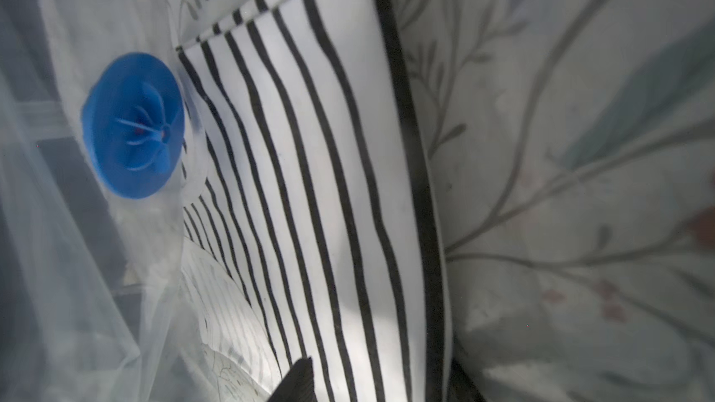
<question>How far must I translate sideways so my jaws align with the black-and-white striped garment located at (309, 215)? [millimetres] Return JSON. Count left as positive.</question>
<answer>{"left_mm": 27}</answer>
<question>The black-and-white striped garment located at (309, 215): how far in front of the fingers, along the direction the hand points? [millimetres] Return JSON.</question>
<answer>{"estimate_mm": 32}</answer>
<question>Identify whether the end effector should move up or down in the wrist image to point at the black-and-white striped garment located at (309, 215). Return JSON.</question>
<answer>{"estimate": "up"}</answer>
